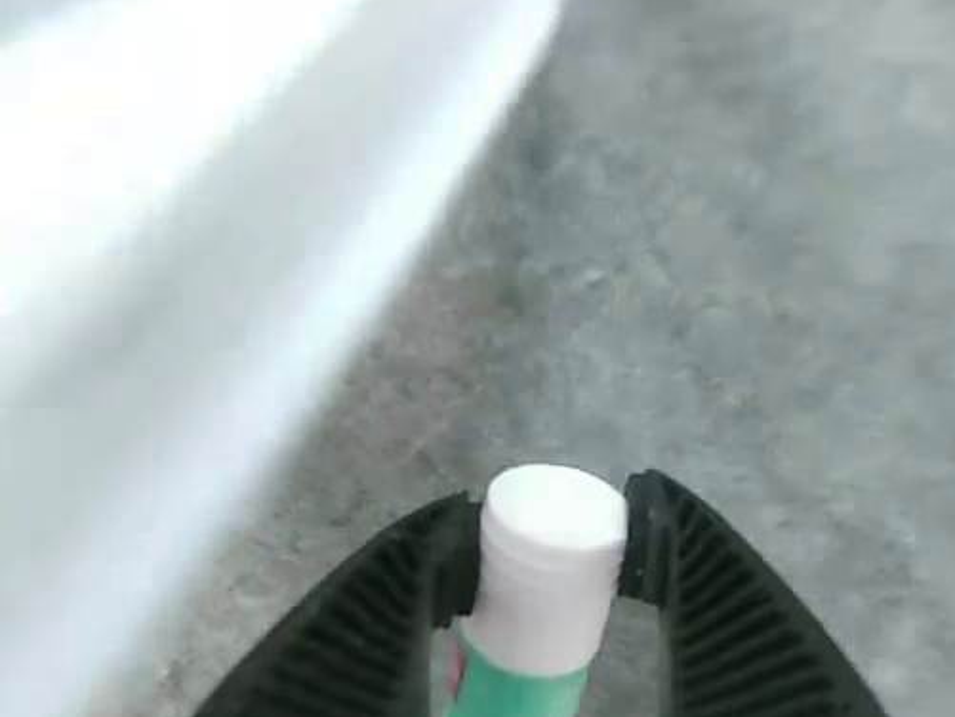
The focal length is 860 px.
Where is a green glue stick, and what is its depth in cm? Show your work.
Location: (553, 523)
Edge pixels: (453, 655), (583, 686)
Span in the image = sqrt((583 - 453)**2 + (686 - 655)**2) = 134 px
True span ~ 2.0 cm
Depth = focal length * true span / span in the image = 860 * 2.0 / 134 = 12.8 cm
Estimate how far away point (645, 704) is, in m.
0.178
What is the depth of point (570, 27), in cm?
13.6
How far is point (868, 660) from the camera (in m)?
0.173
